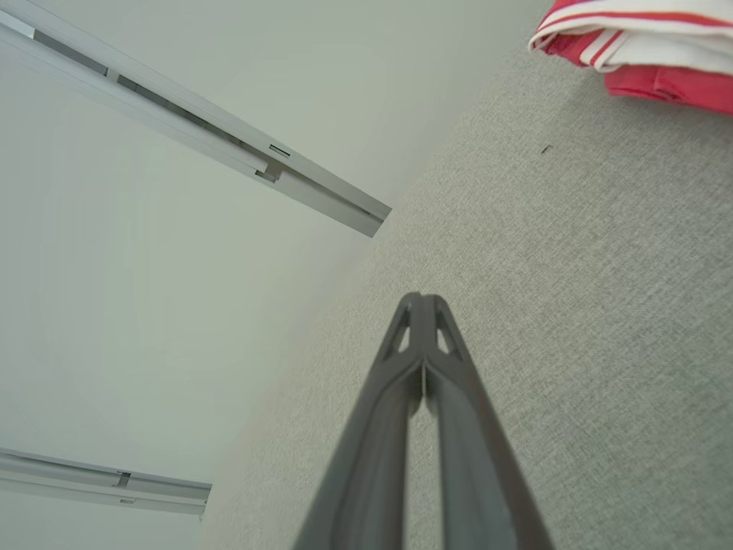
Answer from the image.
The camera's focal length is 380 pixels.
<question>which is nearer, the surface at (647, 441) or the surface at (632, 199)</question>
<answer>the surface at (647, 441)</answer>
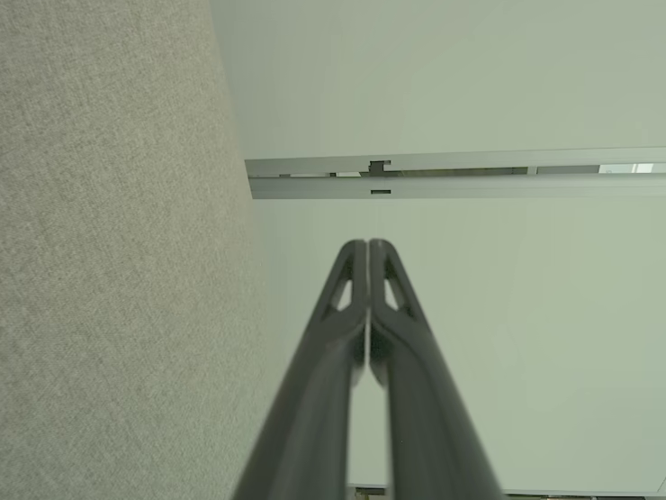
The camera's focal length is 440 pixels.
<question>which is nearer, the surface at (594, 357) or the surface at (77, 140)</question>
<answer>the surface at (77, 140)</answer>
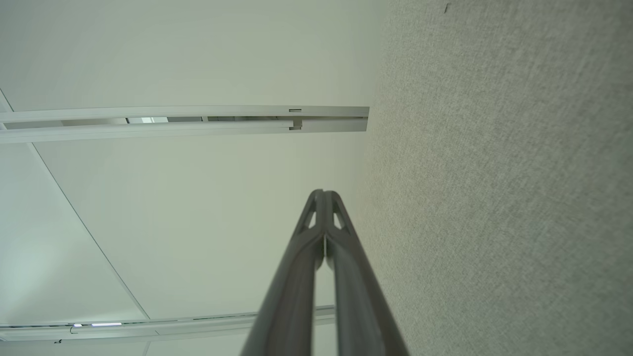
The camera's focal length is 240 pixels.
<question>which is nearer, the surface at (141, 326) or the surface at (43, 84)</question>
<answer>the surface at (43, 84)</answer>
